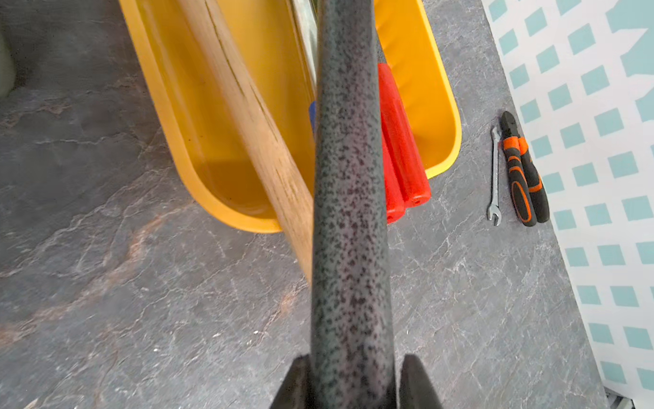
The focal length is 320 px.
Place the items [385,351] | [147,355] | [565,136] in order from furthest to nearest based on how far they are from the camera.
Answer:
[565,136]
[147,355]
[385,351]

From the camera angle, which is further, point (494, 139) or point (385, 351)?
point (494, 139)

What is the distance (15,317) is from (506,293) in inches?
17.70

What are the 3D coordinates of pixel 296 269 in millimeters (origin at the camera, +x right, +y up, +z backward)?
(-24, -52, -277)

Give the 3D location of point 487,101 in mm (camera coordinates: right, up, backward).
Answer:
(237, 142, -450)

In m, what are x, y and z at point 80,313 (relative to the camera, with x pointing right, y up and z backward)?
(-0.150, -0.063, -0.214)

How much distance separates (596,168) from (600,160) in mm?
13

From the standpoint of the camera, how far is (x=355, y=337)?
7.8 cm

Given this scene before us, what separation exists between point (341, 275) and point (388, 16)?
33.0 cm

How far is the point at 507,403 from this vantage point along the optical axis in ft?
1.16

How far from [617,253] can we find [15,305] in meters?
0.66

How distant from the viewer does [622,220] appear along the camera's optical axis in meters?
0.43

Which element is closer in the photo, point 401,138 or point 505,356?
point 401,138

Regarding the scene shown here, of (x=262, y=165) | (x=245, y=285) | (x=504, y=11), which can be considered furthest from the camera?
(x=504, y=11)

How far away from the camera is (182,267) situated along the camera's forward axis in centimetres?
24.2

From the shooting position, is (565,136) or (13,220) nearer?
(13,220)

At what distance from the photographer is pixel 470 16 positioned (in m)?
0.47

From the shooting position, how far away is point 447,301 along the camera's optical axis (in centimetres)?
34.4

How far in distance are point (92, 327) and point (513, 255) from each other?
44.0 cm

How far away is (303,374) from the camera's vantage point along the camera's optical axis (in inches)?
3.07

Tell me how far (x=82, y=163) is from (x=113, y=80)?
0.06 m

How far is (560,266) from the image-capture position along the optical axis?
451 mm

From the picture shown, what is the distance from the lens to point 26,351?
0.659ft
